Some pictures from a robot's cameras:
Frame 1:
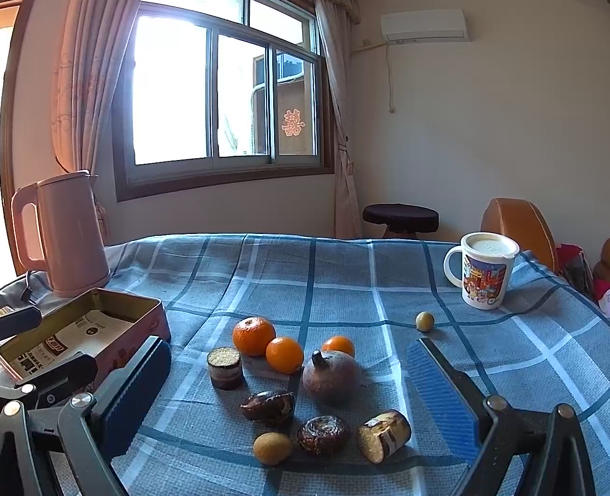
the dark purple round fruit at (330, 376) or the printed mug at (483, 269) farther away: printed mug
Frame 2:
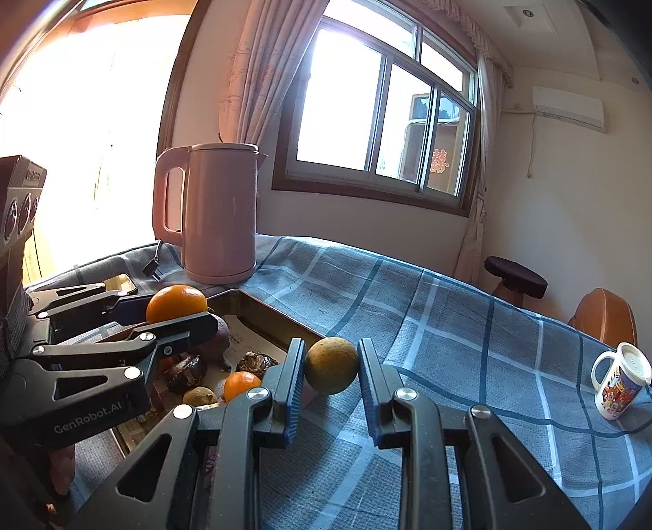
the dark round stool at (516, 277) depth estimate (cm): 151.6
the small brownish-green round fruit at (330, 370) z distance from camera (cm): 10.4
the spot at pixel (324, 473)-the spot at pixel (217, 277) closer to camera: spot at pixel (324, 473)
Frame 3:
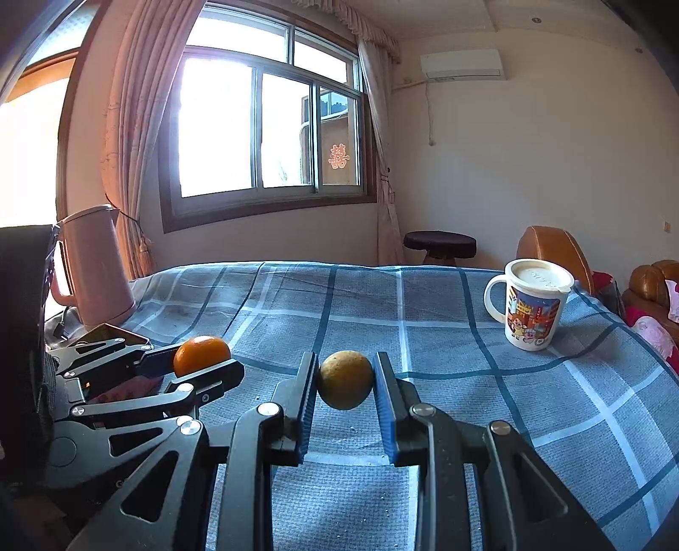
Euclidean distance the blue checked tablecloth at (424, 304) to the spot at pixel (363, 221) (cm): 199.0
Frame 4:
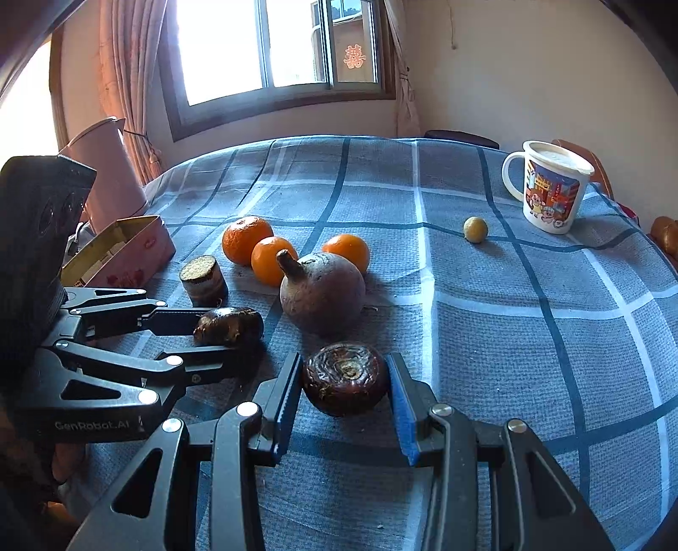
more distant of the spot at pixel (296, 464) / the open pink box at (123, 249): open pink box at (123, 249)
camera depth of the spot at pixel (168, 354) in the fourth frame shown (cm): 9.8
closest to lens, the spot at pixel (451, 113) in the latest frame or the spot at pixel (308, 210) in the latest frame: spot at pixel (308, 210) in the latest frame
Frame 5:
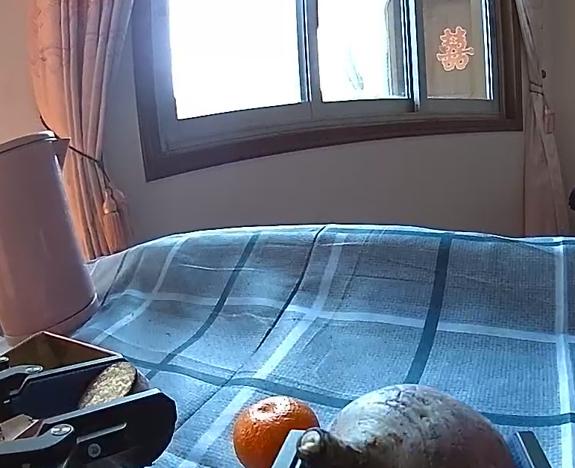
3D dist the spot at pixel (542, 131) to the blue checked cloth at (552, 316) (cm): 213.1
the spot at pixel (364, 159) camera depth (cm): 165.9
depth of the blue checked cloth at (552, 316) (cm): 31.0
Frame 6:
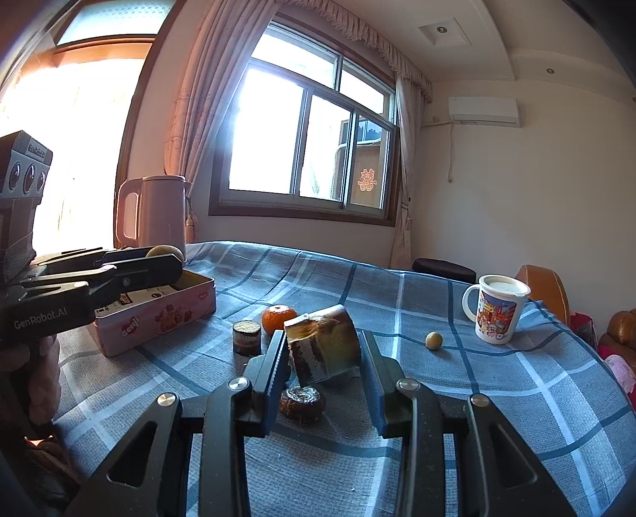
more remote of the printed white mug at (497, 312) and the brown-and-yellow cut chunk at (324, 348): printed white mug
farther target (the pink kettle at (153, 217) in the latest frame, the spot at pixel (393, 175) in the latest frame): spot at pixel (393, 175) in the latest frame
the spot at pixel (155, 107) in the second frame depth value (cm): 67.3
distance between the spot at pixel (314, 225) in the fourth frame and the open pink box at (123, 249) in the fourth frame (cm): 20.5
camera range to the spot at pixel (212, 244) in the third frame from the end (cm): 25.3
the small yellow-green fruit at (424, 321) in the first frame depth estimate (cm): 33.4
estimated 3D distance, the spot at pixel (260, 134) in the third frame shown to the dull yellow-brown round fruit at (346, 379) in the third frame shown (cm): 164.8
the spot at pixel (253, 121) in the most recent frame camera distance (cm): 130.0
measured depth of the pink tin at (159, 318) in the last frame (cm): 25.3
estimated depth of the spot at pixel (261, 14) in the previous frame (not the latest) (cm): 146.4
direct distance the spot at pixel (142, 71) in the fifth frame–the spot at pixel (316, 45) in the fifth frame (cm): 63.4
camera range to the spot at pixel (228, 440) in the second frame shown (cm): 5.6
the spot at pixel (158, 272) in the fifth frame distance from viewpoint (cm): 52.6
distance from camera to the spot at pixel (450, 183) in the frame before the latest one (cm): 191.8
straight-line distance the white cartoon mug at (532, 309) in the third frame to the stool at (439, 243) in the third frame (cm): 172.2
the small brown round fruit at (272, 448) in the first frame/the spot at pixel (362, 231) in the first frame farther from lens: spot at pixel (362, 231) in the first frame
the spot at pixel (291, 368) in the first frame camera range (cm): 26.4
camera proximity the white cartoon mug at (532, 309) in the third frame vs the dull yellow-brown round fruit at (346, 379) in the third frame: dull yellow-brown round fruit
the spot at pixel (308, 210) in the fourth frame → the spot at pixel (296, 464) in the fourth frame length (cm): 26.2
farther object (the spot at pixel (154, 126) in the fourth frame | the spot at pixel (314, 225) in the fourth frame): spot at pixel (154, 126) in the fourth frame
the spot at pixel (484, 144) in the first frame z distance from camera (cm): 192.8
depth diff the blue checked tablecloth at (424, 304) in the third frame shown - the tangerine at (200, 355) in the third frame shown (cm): 22.2
